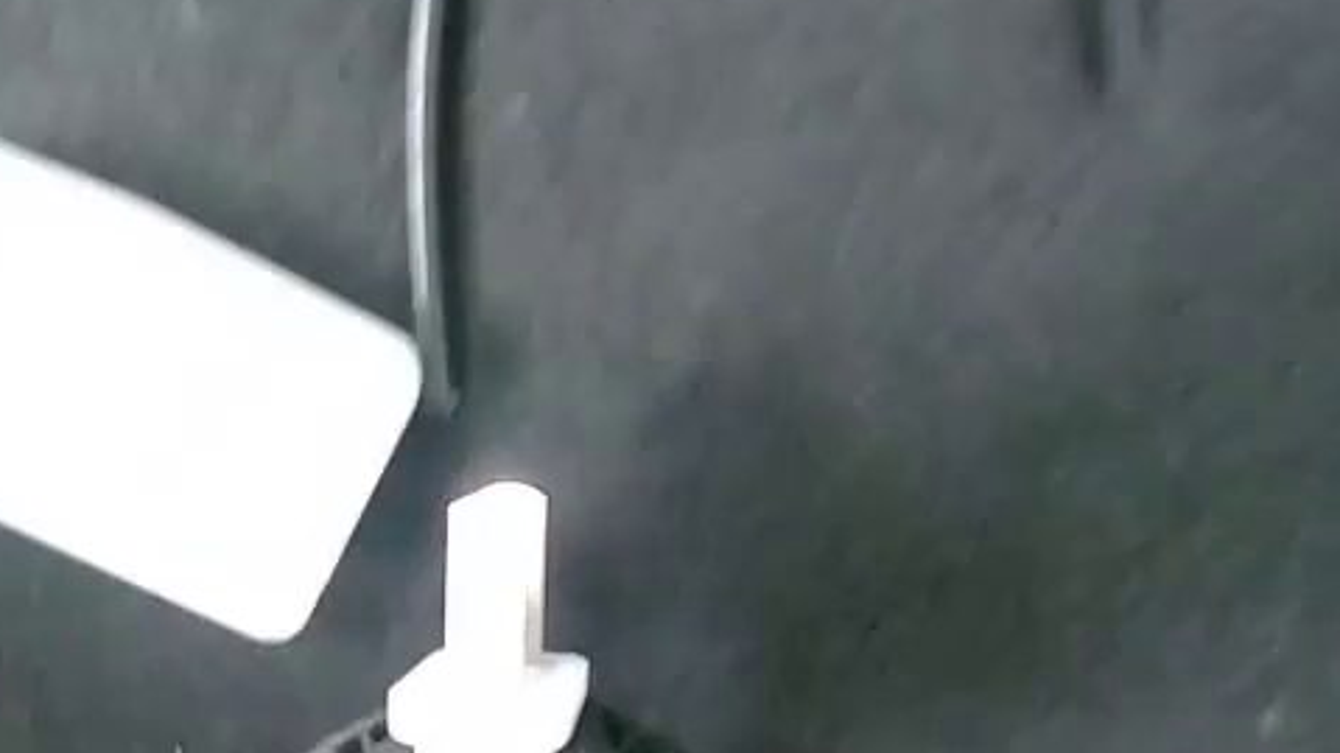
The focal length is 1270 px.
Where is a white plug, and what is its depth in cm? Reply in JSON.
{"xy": [116, 382], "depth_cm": 12.0}
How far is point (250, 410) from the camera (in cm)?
12.0
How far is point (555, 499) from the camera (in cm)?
14.3
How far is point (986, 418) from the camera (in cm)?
13.7
